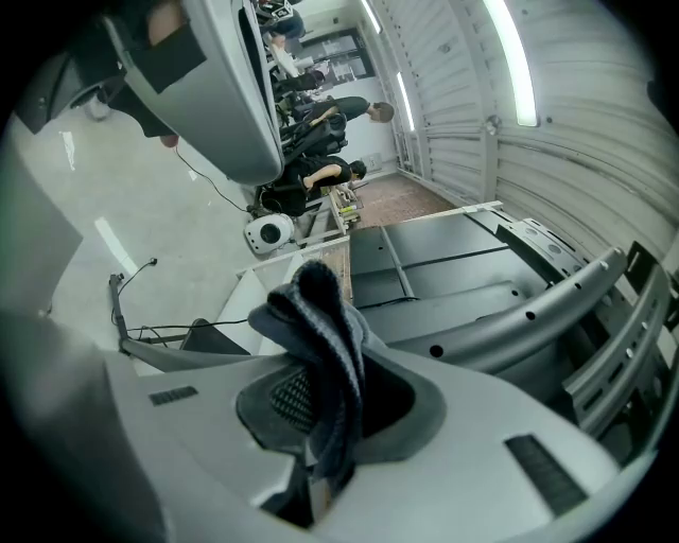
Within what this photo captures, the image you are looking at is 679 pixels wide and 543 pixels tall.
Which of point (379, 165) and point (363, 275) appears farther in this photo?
point (379, 165)

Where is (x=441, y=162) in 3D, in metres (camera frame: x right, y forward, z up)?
(2.067, 2.692, 2.160)

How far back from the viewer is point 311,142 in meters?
1.187

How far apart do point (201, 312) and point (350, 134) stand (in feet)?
17.822

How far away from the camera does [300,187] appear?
1350 mm

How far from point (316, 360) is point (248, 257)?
1556mm

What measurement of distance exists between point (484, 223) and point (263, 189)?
6.052ft

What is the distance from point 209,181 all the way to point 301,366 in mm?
1631

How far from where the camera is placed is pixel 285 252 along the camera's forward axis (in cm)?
209.3

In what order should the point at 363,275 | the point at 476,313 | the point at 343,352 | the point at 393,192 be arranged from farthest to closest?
the point at 393,192 > the point at 363,275 > the point at 476,313 > the point at 343,352

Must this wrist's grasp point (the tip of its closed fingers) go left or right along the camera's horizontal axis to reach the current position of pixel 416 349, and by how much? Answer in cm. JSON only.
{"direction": "right", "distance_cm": 6.3}

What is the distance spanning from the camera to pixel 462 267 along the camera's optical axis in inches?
12.18

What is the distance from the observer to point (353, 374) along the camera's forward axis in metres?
0.074

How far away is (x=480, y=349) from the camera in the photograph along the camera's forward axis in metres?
0.090

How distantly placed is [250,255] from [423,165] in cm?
408.6

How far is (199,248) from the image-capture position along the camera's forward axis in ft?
2.912

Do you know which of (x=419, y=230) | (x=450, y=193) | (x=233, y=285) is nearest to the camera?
(x=419, y=230)

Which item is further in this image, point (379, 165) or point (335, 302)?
point (379, 165)

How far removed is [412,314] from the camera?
0.752 ft

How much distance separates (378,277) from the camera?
331 mm

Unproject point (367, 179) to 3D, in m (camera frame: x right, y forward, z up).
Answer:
(0.807, 4.837, 2.821)

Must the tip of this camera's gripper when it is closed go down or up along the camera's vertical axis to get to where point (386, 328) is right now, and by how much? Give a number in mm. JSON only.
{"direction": "down", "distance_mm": 38}

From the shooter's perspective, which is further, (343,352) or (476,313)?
(476,313)

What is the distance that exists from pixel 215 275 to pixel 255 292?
316mm

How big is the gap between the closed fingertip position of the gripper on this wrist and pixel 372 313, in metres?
0.157

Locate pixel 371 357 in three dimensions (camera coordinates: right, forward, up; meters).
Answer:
(0.016, 0.080, -0.050)

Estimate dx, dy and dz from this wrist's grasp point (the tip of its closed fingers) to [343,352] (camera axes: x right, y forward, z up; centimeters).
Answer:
(0.7, -3.1, 0.9)
